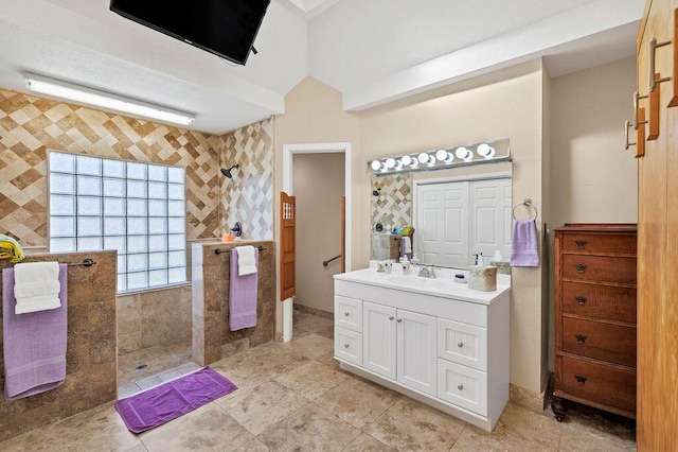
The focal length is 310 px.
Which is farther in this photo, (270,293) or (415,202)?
(270,293)

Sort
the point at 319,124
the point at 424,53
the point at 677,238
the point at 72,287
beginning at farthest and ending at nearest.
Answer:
the point at 319,124
the point at 424,53
the point at 72,287
the point at 677,238

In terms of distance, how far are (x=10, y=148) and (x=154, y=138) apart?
1218 millimetres

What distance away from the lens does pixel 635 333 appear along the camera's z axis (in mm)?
1872

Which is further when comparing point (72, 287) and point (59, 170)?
point (59, 170)

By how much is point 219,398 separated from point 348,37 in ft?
10.7

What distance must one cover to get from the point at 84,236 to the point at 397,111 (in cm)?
343

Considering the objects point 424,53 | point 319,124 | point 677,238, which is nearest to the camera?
point 677,238

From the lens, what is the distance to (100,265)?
7.61 feet

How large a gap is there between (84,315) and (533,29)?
12.6 ft

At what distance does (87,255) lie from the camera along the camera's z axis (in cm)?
226

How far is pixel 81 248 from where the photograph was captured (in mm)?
3162

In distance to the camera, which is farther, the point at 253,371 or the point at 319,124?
the point at 319,124

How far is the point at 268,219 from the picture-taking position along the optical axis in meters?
3.66

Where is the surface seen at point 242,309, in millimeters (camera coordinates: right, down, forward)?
(-1005, 862, 3191)

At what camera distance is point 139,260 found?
3574 millimetres

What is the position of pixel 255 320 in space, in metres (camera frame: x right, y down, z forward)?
(-0.89, 1.02, 3.31)

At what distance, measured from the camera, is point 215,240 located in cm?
414

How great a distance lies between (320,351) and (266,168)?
215cm

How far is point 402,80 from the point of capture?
283 cm

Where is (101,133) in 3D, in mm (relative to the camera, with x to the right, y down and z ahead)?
(-2520, -982, 3262)

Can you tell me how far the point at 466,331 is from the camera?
205 cm

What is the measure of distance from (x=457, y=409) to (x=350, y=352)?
944mm
